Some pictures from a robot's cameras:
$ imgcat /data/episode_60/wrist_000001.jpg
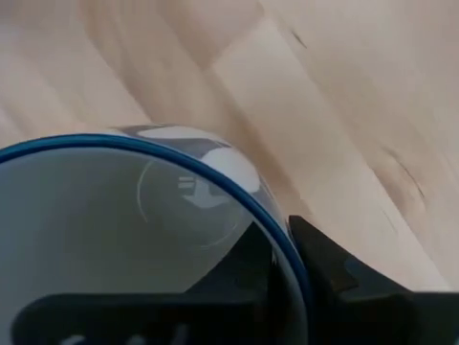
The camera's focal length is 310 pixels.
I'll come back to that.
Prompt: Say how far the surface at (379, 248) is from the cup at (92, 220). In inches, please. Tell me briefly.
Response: Straight line: 6.0 inches.

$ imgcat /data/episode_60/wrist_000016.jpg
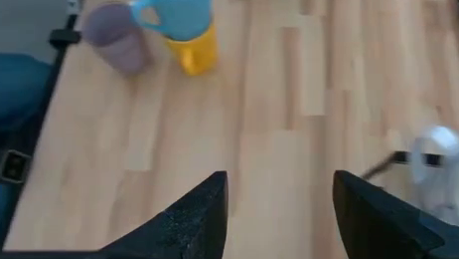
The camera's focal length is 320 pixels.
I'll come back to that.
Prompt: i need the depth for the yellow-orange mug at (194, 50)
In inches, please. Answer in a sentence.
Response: The depth is 19.7 inches.

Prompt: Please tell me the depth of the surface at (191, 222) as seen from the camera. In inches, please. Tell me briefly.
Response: 2.7 inches from the camera.

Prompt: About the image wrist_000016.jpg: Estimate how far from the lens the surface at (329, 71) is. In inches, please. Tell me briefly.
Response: Roughly 21.4 inches.

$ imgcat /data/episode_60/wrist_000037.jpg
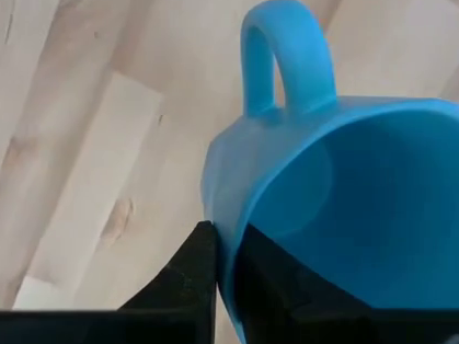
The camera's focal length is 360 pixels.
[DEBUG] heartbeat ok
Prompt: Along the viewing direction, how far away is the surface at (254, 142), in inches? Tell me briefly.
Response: Close to 4.6 inches.

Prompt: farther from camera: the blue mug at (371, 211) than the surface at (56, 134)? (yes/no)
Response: No.

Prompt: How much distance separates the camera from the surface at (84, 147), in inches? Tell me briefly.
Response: Looks like 10.5 inches.

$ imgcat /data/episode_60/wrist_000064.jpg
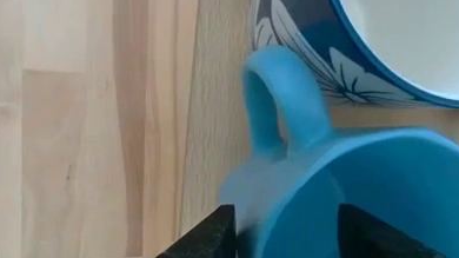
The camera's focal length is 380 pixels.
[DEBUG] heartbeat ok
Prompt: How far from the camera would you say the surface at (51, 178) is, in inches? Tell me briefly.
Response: Depth: 12.2 inches.

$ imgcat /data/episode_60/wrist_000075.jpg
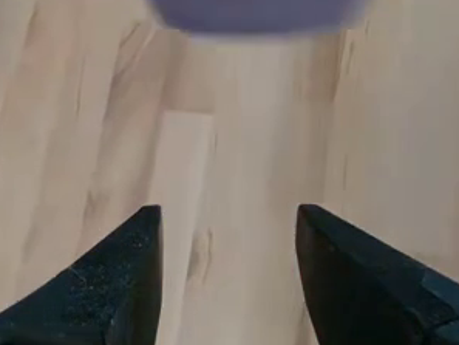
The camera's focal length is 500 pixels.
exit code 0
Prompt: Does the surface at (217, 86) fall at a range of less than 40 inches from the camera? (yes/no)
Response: Yes.

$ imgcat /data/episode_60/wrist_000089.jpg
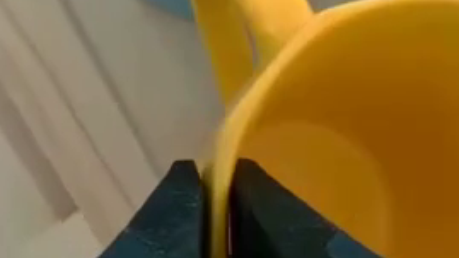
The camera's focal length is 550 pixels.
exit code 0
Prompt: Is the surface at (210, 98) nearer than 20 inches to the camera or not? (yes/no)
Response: Yes.

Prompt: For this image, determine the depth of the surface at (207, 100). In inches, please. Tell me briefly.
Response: 14.1 inches or so.

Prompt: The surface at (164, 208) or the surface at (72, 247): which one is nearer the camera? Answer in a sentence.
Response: The surface at (164, 208) is nearer.

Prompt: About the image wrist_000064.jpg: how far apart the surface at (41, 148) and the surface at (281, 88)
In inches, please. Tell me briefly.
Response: Just about 10.2 inches.

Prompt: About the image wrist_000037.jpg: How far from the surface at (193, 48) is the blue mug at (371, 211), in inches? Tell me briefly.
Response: Around 6.9 inches, point to point.

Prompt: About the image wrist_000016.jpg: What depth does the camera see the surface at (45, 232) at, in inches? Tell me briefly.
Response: 19.5 inches, roughly.

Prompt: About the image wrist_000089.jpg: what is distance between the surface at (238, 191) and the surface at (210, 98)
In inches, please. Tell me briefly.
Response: Roughly 10.5 inches in a straight line.

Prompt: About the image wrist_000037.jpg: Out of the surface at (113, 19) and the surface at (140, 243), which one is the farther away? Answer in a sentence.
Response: The surface at (140, 243) is the farther one.

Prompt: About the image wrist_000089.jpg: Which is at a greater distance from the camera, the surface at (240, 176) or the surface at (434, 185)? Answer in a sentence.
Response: The surface at (434, 185) sits farther back.

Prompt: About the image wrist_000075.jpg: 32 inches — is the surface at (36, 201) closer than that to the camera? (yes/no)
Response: Yes.

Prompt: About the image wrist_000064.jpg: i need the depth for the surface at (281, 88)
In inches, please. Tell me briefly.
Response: About 4.3 inches from the camera.

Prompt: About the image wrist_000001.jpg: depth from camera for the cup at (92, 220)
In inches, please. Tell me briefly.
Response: 4.8 inches from the camera.

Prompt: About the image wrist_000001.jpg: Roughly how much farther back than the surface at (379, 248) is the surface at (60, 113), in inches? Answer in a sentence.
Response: The surface at (60, 113) is 1.7 inches farther back.

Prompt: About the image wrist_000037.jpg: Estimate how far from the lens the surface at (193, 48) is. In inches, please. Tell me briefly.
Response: Around 10.3 inches.

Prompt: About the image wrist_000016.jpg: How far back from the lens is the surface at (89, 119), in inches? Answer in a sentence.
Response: The depth is 22.0 inches.

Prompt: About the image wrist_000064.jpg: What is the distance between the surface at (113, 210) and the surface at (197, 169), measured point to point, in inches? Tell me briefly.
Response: About 3.0 inches.

